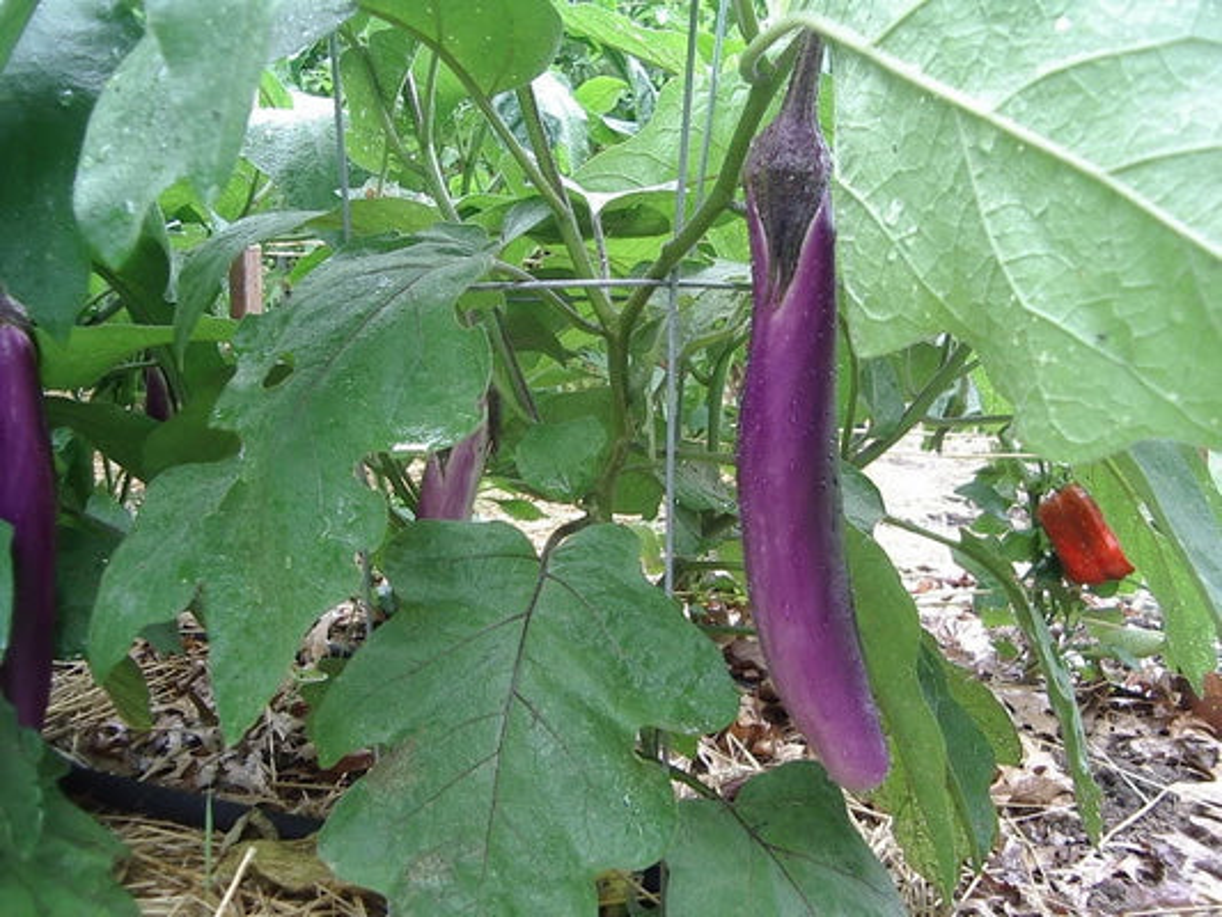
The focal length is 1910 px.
[request] What size is the long purple eggplant located at (801, 448) along its longest edge? Round it. Don't use digits.
[reply] nine inches
[request] Estimate the camera's range to the orange-red pepper. Round it. Don't use digits.
[reply] fifty-four inches
[request] Need depth of the large green leaf located at (301, 464) from the camera. Round it. Don't use digits.
[reply] twenty-six inches
